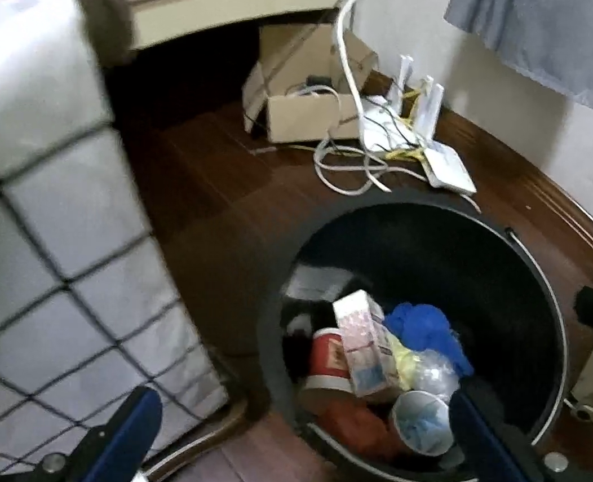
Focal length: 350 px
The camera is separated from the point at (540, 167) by 62.5 centimeters.
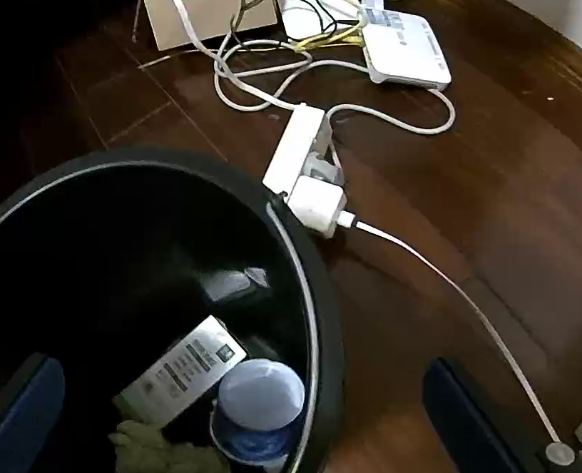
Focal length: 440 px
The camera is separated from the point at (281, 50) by 61.4 centimeters.
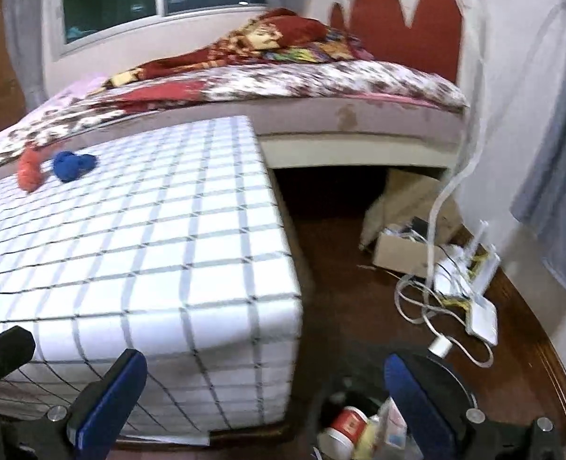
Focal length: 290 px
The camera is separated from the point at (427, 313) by 69.5 centimeters.
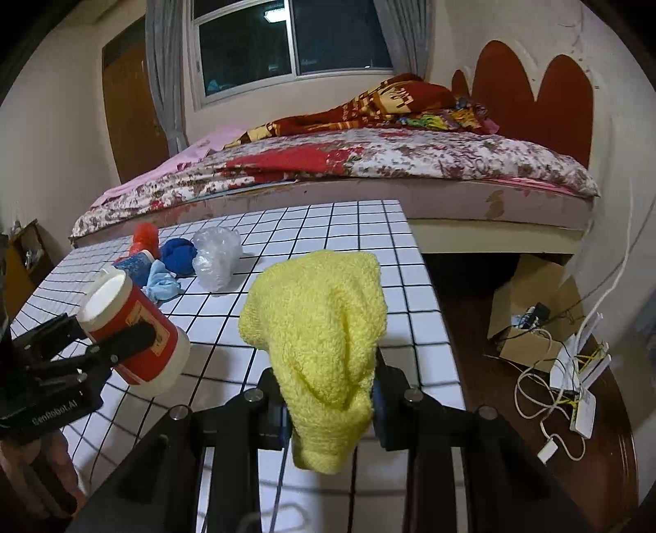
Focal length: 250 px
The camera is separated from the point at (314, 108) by 156.8 centimeters.
